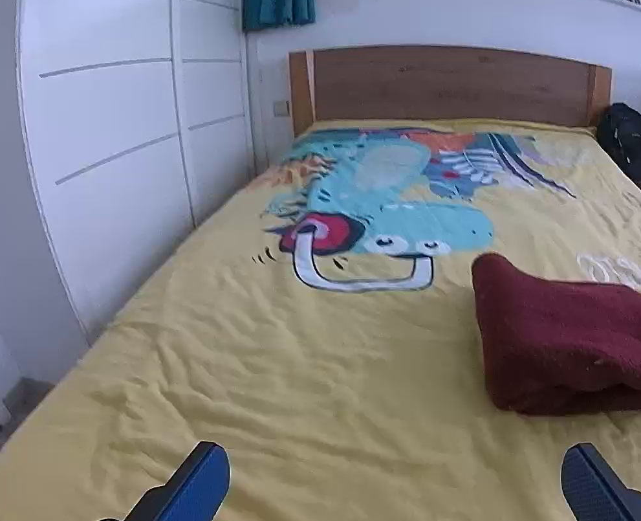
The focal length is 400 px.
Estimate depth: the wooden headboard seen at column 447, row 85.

1.687 m

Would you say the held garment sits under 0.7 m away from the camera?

no held garment in this image

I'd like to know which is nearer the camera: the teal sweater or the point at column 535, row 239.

not visible

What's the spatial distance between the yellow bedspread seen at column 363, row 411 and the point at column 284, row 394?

0.092 m

